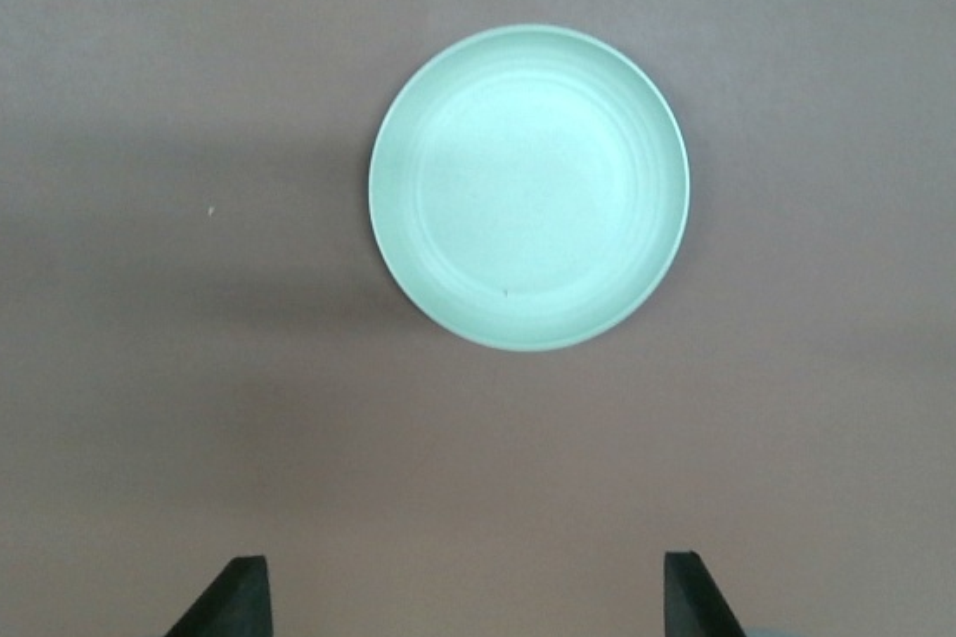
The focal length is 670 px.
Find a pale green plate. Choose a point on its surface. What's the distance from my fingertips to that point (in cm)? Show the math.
Where the fingertips would meet: at (467, 566), depth ~ 16.4 cm
Pale green plate: at (529, 187), depth ~ 48.5 cm
Forward = object depth - fingertip depth = 48.5 - 16.4 = 32.1 cm
Right of the fingertips ~ 2.3 cm
Down from the fingertips ~ -15.7 cm
Distance = sqrt(forward**2 + right**2 + down**2) = sqrt(32.1**2 + 2.3**2 + (-15.7)**2) = 35.8 cm
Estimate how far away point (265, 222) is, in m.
0.493
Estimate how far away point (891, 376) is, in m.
0.534
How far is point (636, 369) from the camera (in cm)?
53.1
